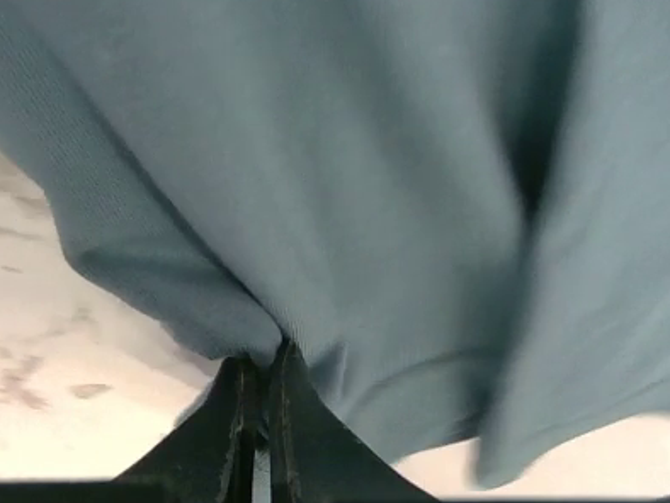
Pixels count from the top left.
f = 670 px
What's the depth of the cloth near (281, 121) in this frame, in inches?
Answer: The camera is 5.1 in from the cloth near (281, 121).
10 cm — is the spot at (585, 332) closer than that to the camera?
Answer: No
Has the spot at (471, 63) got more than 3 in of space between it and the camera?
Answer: Yes
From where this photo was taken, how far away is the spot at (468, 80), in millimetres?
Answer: 132 mm or so.
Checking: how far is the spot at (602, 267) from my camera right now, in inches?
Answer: Depth: 6.7 in.
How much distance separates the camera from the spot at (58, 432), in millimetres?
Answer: It's roughly 191 mm from the lens.
